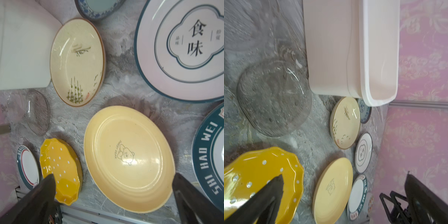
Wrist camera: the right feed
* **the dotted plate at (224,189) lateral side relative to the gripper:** Left.
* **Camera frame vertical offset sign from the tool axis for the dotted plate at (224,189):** Down.
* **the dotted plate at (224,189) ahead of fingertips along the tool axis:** 7 centimetres.
